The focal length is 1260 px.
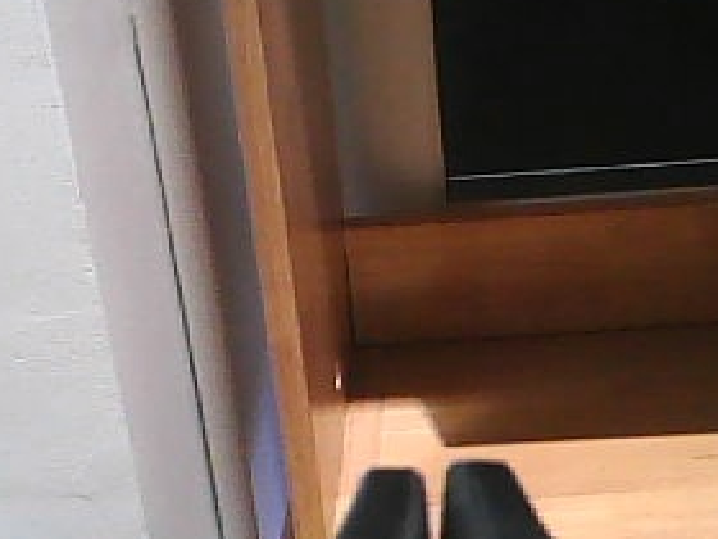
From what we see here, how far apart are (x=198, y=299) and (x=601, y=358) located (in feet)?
0.80

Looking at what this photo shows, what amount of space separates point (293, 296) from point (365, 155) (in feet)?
0.82

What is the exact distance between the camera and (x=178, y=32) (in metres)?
0.67

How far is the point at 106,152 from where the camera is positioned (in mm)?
560

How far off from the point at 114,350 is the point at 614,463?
0.865ft

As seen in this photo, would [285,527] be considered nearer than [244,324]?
Yes

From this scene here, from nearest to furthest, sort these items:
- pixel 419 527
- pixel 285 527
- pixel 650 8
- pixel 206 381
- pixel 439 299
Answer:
1. pixel 419 527
2. pixel 650 8
3. pixel 285 527
4. pixel 206 381
5. pixel 439 299

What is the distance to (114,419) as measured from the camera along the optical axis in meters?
0.57

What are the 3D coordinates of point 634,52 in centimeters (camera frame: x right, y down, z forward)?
(12.2, -9.6, 55.0)

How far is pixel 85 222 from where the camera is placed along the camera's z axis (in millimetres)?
535

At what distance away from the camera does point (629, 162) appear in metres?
0.57

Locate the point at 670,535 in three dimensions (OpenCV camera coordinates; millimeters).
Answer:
(147, 125, 590)

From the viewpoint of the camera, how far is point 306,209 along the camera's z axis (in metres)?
0.61

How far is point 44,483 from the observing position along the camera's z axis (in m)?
0.59

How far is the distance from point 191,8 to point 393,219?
0.18 m

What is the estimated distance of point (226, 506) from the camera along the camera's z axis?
718mm

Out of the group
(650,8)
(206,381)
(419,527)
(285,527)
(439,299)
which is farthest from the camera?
(439,299)

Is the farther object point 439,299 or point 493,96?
point 439,299

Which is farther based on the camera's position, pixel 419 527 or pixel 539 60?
pixel 539 60

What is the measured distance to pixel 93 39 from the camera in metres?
0.55

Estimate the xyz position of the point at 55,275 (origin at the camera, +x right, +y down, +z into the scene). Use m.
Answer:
(-0.128, 0.003, 0.545)

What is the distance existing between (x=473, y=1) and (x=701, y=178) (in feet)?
0.43

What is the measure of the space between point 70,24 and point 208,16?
0.22 meters
